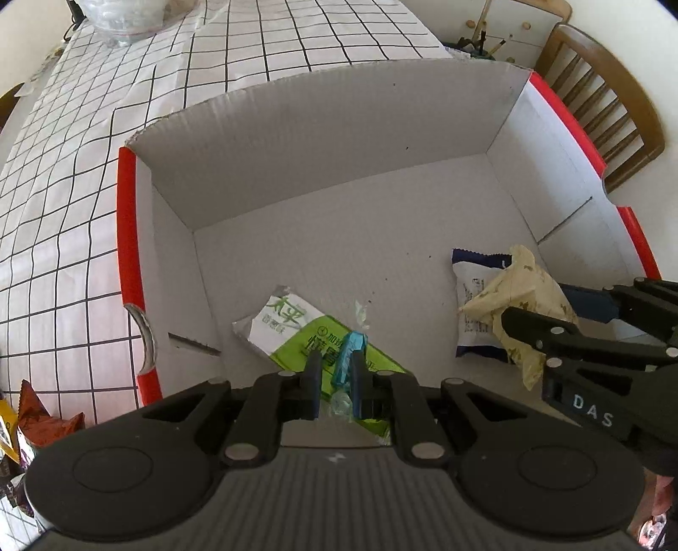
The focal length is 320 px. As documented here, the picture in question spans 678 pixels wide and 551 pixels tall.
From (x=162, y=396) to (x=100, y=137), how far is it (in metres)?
0.331

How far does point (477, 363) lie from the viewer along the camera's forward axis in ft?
0.679

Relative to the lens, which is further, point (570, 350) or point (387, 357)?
point (387, 357)

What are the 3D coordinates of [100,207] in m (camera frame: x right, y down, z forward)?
(-0.228, -0.072, 0.237)

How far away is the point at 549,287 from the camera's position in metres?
0.163

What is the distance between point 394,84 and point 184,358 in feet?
0.638

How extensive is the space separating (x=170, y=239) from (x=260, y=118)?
9.0 cm

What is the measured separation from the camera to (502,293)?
0.171m

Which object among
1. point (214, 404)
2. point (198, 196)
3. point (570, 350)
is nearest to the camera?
point (214, 404)

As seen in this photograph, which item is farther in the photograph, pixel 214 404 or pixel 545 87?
pixel 545 87

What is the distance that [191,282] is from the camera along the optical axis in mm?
195

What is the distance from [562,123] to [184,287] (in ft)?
0.901

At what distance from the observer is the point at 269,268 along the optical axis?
8.83 inches

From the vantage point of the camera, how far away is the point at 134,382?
0.196 m

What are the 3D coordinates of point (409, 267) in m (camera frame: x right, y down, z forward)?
(0.053, -0.011, 0.228)

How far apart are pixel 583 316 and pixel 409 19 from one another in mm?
465

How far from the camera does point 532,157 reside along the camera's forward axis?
204 mm

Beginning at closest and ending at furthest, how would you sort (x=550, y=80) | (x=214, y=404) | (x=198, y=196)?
(x=214, y=404), (x=198, y=196), (x=550, y=80)

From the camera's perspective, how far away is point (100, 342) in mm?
203

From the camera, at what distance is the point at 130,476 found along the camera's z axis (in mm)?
43

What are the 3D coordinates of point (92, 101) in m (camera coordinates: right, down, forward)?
(-0.344, -0.255, 0.290)

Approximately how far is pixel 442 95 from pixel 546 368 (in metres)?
0.179

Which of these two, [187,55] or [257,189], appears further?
[187,55]
